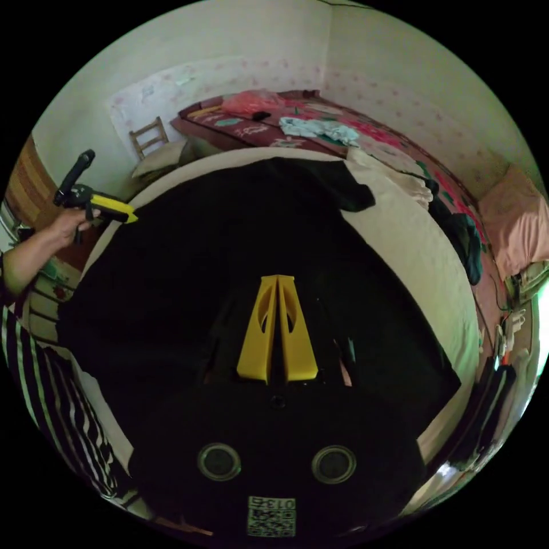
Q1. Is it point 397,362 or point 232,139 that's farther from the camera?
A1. point 232,139

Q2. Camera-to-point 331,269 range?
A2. 27.7 centimetres

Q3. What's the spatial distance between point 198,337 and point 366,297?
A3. 29.8 centimetres

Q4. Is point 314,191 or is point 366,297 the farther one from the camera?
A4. point 314,191

